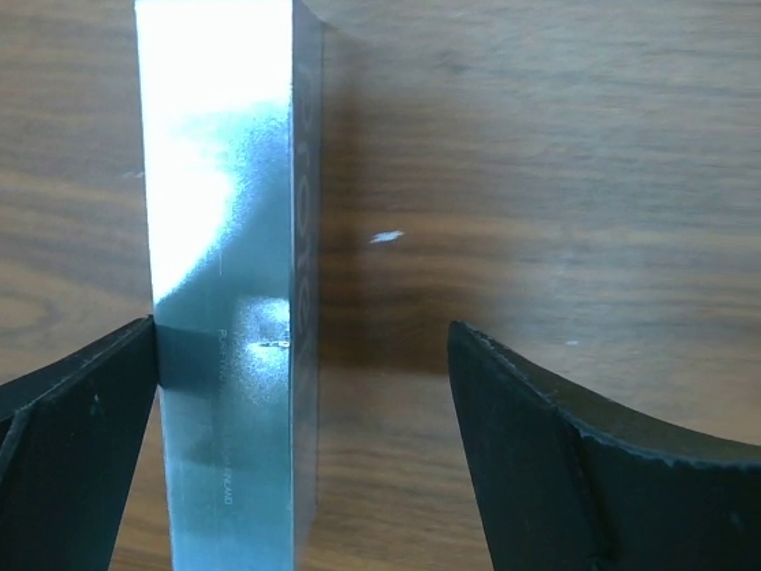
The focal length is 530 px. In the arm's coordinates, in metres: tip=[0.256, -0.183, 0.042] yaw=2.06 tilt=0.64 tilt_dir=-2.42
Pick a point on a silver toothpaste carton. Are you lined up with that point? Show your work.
Silver toothpaste carton: pixel (228, 59)
Spot straight below the gripper: (303, 335)
Offset right in the image ≈ -0.014 m
Offset up in the image ≈ 0.071 m
Image right, in the arm's axes = (cos(yaw), sin(yaw)) = (cos(2.06), sin(2.06)) = (-0.470, 0.883)
Image up, in the arm's axes = (-sin(yaw), cos(yaw)) = (-0.883, -0.470)
Move = offset right × image right + offset up × image up = -0.014 × (-0.470, 0.883) + 0.071 × (-0.883, -0.470) = (-0.056, -0.046) m
New position = tip + move = (0.256, -0.183) + (-0.056, -0.046) = (0.200, -0.229) m
Length of the move = √((-0.056)² + (-0.046)²) = 0.072 m
Lined up (within 0.02 m)? 0.072 ≥ 0.02, so no
